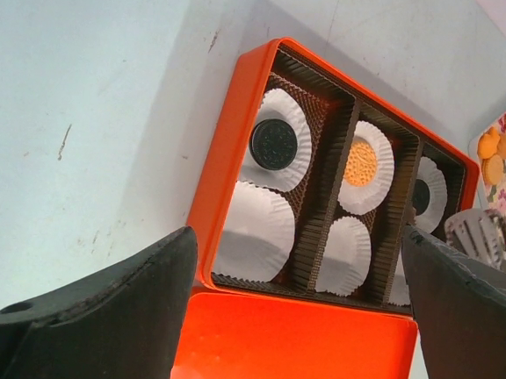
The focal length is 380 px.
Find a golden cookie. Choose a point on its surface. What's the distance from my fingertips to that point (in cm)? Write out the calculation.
Where the fingertips would meet: pixel (298, 234), depth ≈ 14.9 cm
Golden cookie: pixel (361, 168), depth ≈ 40.2 cm
Ahead = object depth − fingertip depth = 40.2 − 14.9 = 25.3 cm
Right of the fingertips ≈ 6.5 cm
Down from the fingertips ≈ -4.0 cm
Distance = √(ahead² + right² + down²) = √(25.3² + 6.5² + (-4.0)²) = 26.4 cm
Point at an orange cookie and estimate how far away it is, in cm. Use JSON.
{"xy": [493, 171], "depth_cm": 57.9}
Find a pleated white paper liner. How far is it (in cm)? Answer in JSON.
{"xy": [257, 237], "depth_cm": 34.4}
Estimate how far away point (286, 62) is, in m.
0.319
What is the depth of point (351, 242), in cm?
40.3
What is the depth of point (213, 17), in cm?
31.1
